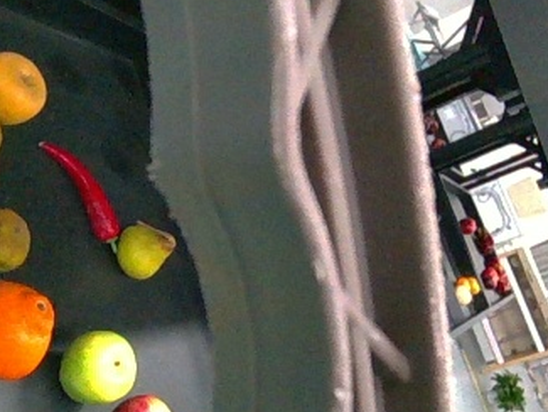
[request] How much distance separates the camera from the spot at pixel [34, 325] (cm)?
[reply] Along the camera's viewing axis, the spot at pixel [34, 325] is 59.4 centimetres out.
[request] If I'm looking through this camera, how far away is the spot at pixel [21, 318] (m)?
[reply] The camera is separated from the spot at pixel [21, 318] by 0.588 metres.
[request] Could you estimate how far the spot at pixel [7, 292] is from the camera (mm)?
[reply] The depth of the spot at pixel [7, 292] is 596 millimetres.
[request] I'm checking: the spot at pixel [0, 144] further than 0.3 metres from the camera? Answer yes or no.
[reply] Yes
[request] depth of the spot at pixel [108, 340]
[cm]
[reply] The spot at pixel [108, 340] sits 70.4 centimetres from the camera.
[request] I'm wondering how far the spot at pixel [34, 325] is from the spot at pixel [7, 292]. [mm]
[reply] The vector from the spot at pixel [7, 292] to the spot at pixel [34, 325] has a length of 38 millimetres.
